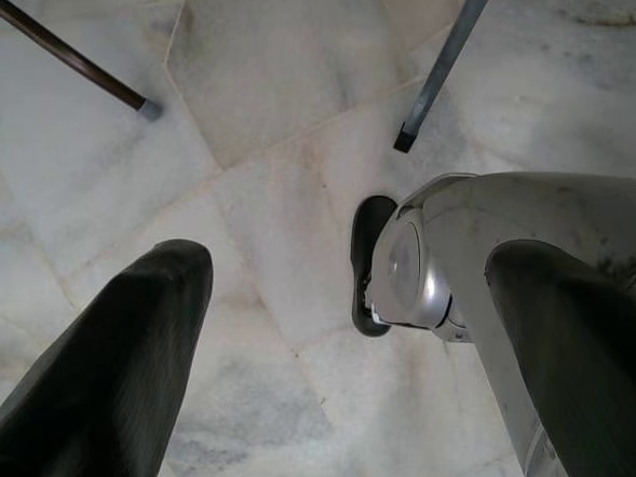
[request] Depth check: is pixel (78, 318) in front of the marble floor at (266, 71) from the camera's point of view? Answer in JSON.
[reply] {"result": true}
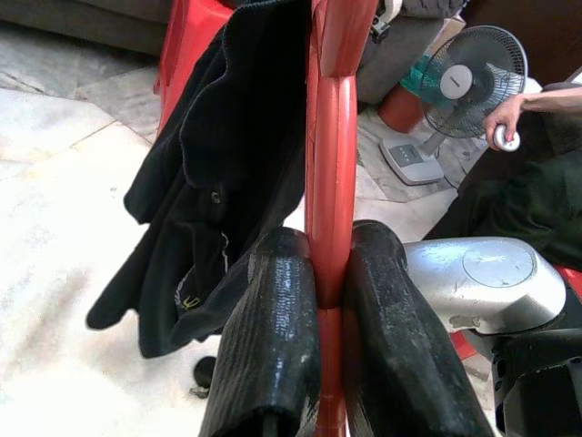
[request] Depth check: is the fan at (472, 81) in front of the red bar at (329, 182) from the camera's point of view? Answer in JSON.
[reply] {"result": false}
